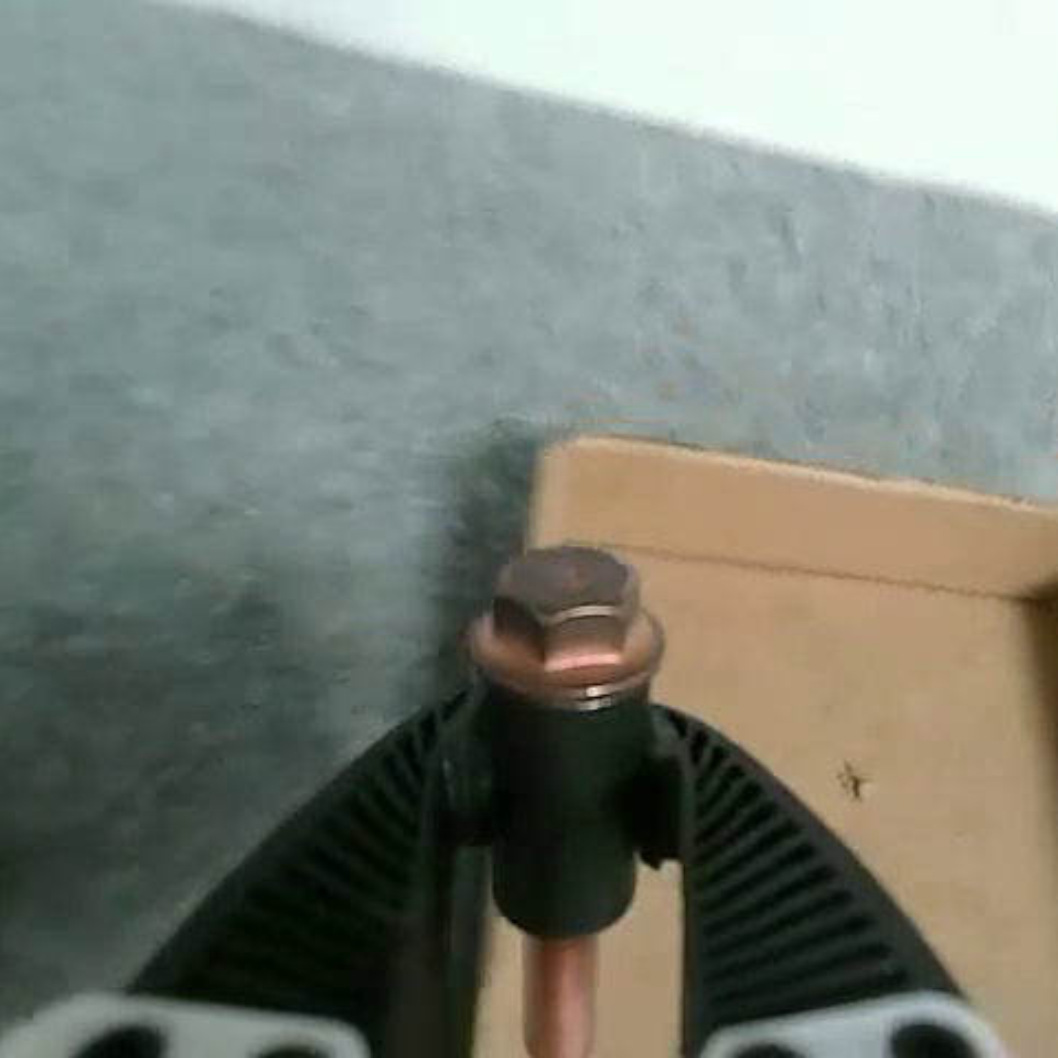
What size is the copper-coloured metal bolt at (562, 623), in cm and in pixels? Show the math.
Real size ≈ 1.9 cm
Edges: (496, 590), (653, 669)
Apparent size = √((653 - 496)² + (669 - 590)²) = 176 px
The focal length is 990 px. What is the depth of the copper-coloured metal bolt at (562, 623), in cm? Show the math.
Distance from the camera = focal length × real size / apparent size = 990 × 1.9 / 176 = 10.7 cm
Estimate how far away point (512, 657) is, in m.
0.105
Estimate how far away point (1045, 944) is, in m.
0.225
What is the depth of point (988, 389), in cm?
31.7
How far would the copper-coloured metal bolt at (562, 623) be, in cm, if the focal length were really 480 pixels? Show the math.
Distance from the camera = focal length × real size / apparent size = 480 × 1.9 / 176 = 5.2 cm
